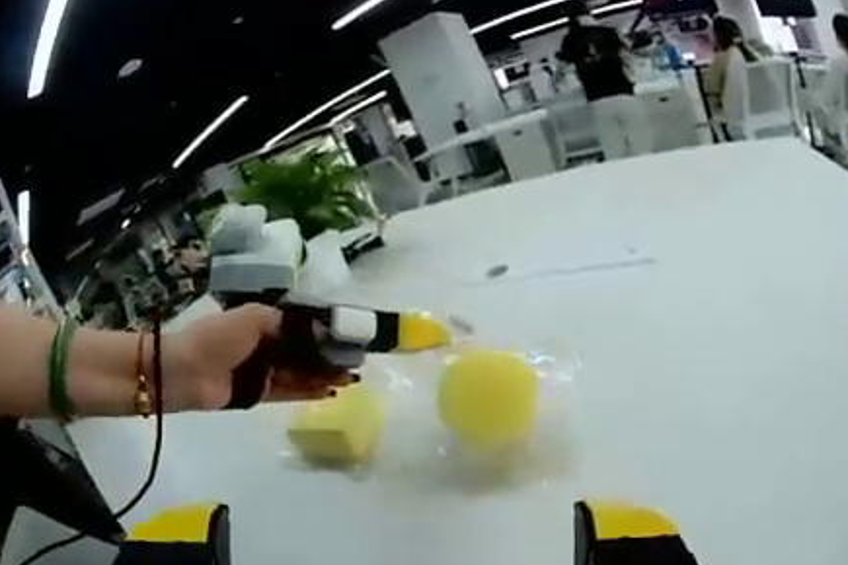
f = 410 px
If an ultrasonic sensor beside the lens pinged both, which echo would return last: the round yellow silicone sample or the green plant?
the green plant
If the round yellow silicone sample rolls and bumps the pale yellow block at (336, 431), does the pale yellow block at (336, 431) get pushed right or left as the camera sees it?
left
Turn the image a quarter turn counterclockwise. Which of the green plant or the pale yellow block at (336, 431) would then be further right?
the pale yellow block
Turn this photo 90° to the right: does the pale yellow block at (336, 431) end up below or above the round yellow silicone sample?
above
